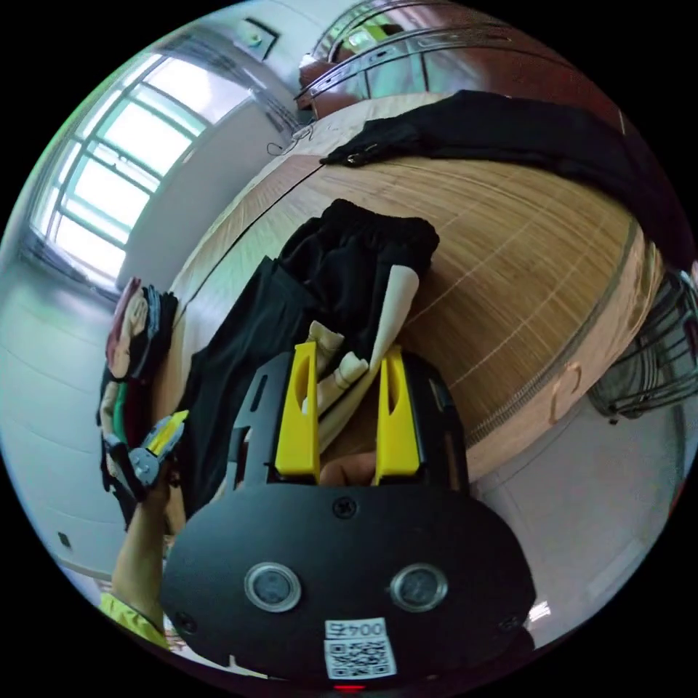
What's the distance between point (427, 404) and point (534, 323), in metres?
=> 0.129 m
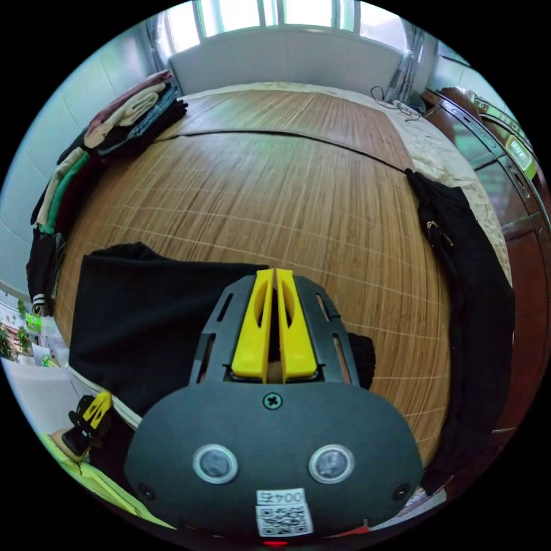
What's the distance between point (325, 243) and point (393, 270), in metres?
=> 0.122 m
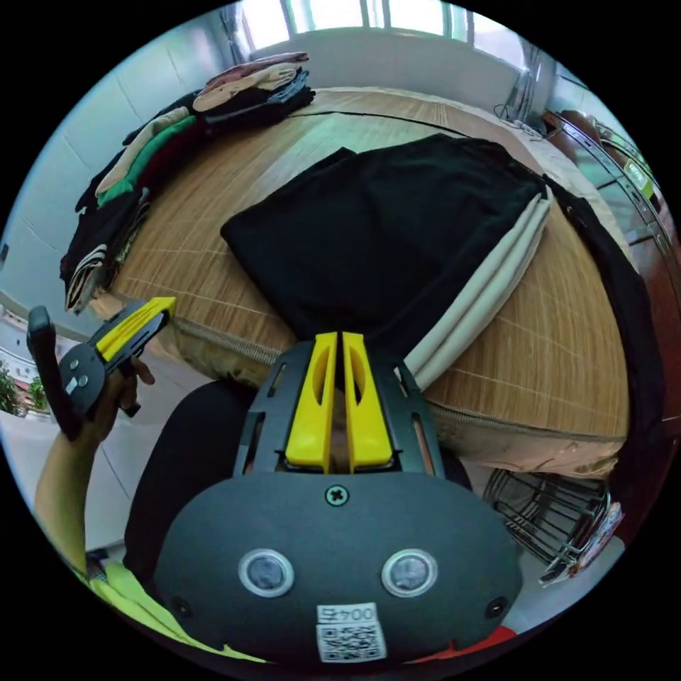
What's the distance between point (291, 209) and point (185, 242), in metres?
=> 0.207 m
